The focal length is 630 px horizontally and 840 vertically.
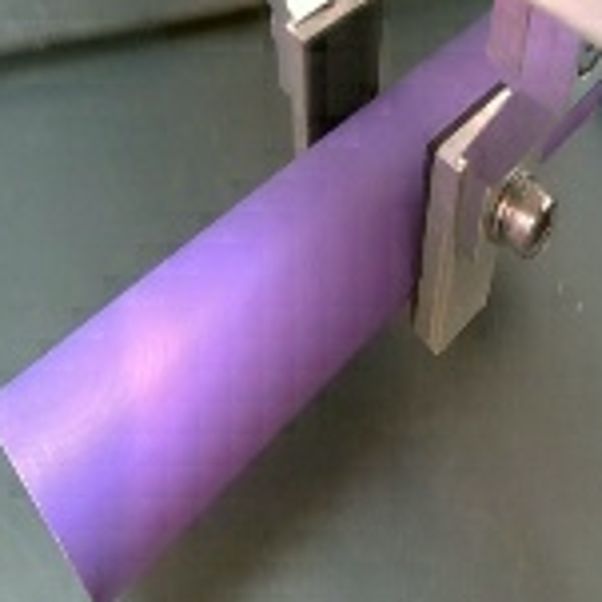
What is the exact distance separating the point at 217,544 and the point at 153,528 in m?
0.04

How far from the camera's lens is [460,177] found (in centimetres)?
11.4

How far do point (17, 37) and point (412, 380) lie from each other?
16.6 centimetres

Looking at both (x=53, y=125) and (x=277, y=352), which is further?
(x=53, y=125)

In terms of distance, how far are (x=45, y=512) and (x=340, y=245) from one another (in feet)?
0.21

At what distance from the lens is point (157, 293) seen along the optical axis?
11.8 centimetres

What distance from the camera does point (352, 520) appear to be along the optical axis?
0.15 meters

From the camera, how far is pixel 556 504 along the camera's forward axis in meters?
0.15

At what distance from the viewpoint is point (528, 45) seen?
10.0cm

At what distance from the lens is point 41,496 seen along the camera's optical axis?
100 millimetres

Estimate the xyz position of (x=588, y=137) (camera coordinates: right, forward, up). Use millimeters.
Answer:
(100, 213, 43)

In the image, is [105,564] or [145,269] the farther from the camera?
[145,269]

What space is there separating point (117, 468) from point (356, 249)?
56 millimetres

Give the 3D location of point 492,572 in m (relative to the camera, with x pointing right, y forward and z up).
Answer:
(0.044, 0.138, -0.047)

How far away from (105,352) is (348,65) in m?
0.08

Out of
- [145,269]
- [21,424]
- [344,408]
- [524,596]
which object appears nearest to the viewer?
[21,424]

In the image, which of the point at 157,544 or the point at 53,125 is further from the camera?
the point at 53,125

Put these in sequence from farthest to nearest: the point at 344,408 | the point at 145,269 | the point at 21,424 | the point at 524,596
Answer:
the point at 145,269 > the point at 344,408 > the point at 524,596 > the point at 21,424

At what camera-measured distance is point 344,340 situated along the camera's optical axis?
131 millimetres

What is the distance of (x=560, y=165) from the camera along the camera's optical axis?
207mm

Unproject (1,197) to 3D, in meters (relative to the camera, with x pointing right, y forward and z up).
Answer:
(-0.093, 0.204, 0.024)

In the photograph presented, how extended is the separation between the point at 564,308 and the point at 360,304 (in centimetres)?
7.8

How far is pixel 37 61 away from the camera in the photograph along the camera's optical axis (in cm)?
23.7
